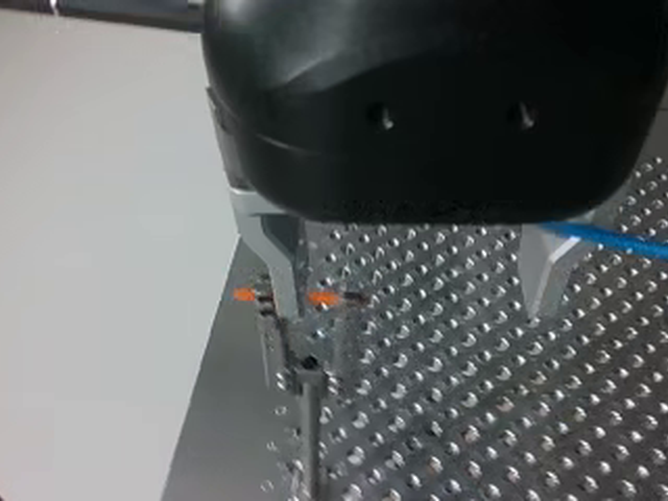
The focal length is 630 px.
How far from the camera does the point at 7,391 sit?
357 millimetres

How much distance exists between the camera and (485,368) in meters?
0.36

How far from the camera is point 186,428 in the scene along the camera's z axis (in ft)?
1.10

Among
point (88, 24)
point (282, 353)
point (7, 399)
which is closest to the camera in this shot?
point (282, 353)

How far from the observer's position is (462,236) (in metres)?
0.43

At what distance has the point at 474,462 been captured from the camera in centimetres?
32.6

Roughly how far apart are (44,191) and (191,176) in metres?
0.10

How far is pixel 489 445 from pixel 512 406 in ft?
0.10

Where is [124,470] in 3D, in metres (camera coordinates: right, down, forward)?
(-0.106, 0.112, 0.326)

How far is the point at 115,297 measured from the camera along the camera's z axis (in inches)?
15.84

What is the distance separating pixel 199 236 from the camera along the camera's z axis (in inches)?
17.24

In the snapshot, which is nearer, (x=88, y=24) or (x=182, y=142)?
(x=182, y=142)

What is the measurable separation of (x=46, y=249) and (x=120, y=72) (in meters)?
0.22

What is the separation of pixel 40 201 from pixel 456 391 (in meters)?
0.32

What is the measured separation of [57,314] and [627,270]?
364mm

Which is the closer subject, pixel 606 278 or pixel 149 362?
pixel 149 362

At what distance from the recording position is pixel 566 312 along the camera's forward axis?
39.0cm

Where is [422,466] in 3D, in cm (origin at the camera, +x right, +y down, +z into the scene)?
(4.6, 11.2, 32.4)

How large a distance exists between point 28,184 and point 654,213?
1.484ft

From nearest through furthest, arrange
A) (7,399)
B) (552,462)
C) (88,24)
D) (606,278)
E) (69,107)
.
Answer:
(552,462)
(7,399)
(606,278)
(69,107)
(88,24)

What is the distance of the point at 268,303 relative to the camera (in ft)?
0.63

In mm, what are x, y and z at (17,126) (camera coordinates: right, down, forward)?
(-247, -97, 518)

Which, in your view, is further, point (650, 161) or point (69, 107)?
point (69, 107)
